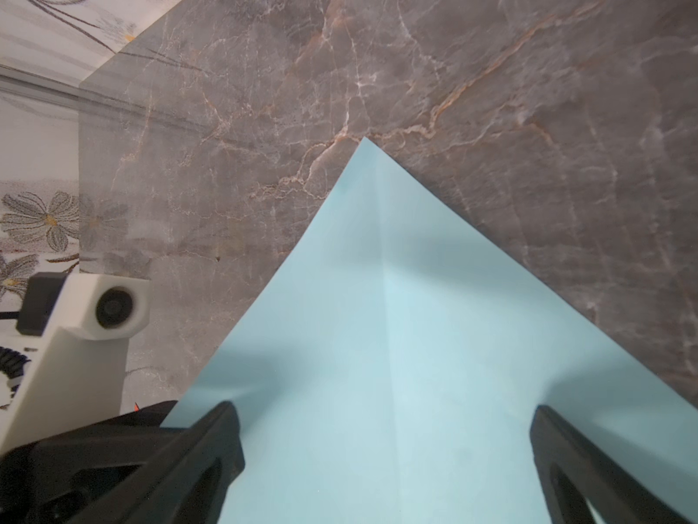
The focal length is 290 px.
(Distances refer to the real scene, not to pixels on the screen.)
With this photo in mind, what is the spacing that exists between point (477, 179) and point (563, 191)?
26 mm

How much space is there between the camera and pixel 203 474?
0.292 feet

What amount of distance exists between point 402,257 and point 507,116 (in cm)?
5.7

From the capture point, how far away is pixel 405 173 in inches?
4.44

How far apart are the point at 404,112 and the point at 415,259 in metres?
0.054

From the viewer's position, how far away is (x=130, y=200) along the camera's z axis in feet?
1.122

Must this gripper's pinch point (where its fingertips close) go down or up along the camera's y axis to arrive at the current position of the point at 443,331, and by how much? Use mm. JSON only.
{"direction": "up", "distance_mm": 25}

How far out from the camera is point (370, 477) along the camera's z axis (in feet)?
0.415

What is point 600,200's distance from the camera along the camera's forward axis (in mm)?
73

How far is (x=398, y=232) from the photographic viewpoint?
115 millimetres

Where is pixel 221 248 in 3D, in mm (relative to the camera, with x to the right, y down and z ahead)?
(-86, -9, 214)

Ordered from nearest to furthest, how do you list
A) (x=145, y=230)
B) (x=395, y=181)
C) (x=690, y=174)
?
1. (x=690, y=174)
2. (x=395, y=181)
3. (x=145, y=230)

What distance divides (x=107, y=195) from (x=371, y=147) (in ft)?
1.352

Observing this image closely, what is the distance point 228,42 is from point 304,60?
0.080 meters

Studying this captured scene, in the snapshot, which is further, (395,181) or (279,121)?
(279,121)

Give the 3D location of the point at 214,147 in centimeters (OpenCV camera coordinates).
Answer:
(-9.1, -7.4, 21.4)

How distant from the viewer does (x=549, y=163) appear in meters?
0.081

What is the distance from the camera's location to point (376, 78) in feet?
0.395

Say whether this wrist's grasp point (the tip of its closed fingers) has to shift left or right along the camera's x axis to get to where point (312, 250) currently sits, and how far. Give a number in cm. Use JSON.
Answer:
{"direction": "left", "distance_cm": 2.9}

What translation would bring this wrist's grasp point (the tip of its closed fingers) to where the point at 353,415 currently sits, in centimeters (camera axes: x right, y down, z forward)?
(-0.9, 1.4, 3.5)

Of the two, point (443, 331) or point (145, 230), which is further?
point (145, 230)

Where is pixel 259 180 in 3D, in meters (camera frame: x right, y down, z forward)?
(-0.051, -0.045, 0.180)

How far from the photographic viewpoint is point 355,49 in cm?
12.7

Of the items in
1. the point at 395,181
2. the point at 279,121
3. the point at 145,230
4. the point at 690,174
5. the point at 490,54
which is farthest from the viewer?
the point at 145,230

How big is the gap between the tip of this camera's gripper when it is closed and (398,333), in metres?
0.031

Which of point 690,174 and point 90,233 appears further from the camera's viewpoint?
point 90,233

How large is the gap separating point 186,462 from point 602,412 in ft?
0.363
